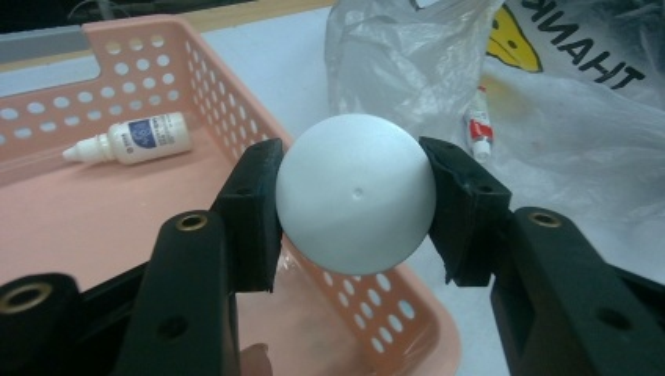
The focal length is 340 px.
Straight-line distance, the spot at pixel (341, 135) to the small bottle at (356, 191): 14 mm.
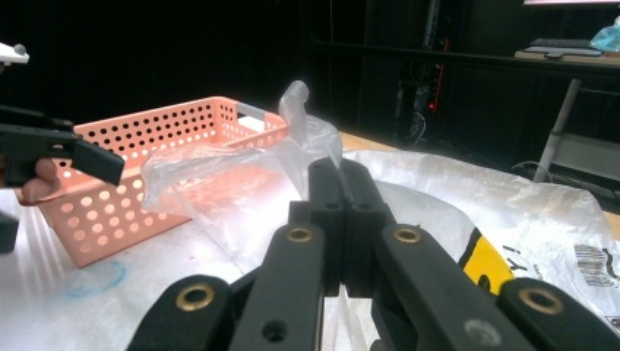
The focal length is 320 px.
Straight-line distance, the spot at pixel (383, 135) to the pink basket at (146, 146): 1376 mm.
